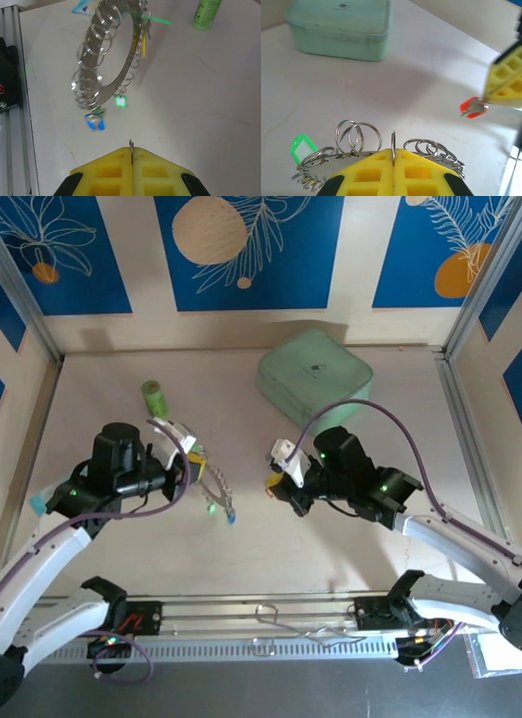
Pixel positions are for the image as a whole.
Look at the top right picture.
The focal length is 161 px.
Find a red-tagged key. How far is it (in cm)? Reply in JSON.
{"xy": [472, 108], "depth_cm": 17.9}
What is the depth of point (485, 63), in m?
0.54
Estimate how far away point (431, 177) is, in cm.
6.5
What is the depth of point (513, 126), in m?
0.41
